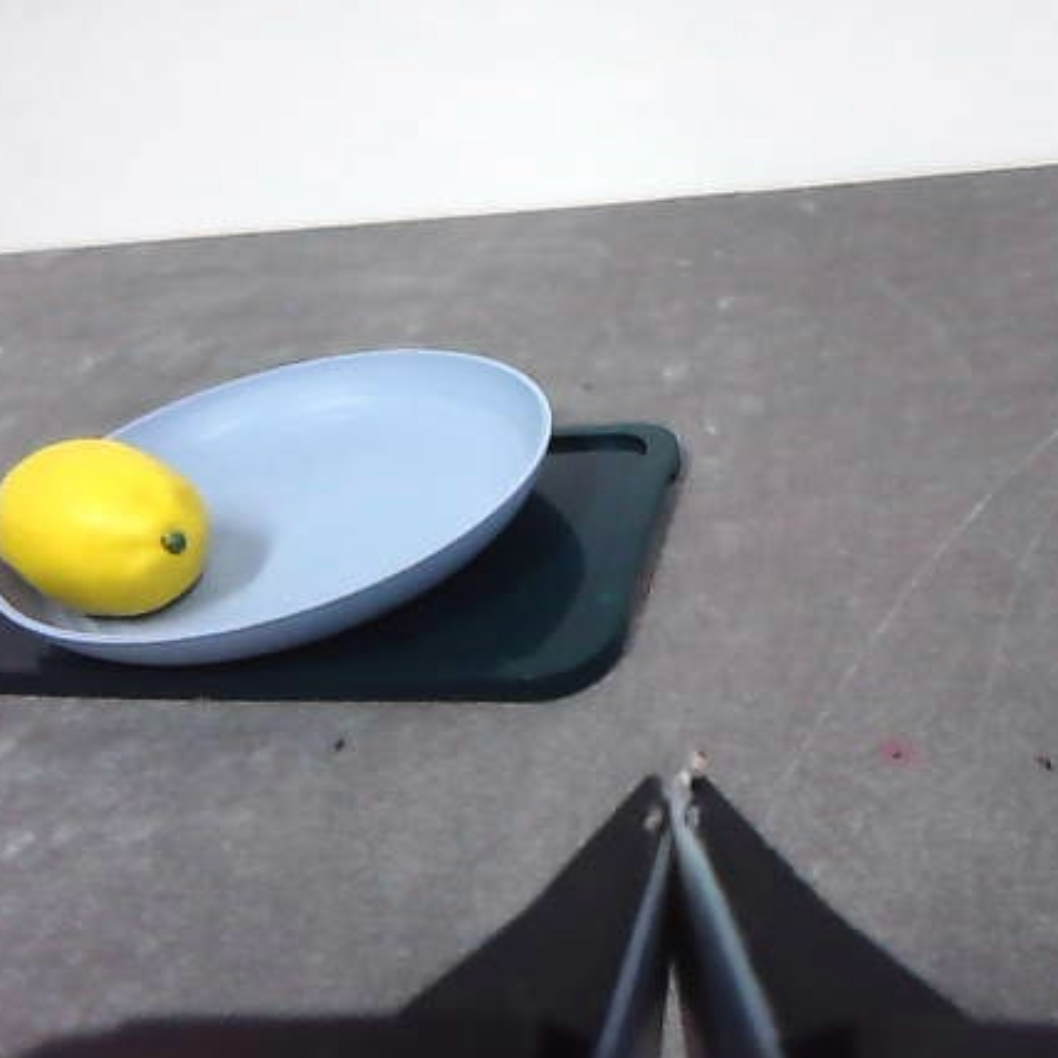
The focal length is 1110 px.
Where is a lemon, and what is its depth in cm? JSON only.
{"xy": [100, 527], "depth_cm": 35.1}
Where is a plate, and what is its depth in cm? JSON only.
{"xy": [359, 470], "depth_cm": 44.4}
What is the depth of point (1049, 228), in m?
0.61
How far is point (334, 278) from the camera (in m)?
0.69
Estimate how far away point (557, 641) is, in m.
0.34
